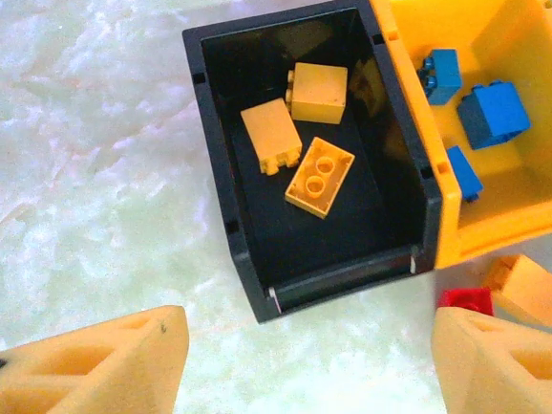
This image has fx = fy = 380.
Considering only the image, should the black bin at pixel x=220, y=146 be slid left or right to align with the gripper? right
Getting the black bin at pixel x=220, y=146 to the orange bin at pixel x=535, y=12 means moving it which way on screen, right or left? right
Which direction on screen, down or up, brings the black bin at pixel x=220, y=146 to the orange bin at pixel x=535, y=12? up
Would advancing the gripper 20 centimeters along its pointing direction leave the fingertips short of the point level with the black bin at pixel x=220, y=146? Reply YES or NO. NO
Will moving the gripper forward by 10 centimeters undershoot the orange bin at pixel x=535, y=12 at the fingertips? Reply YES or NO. YES
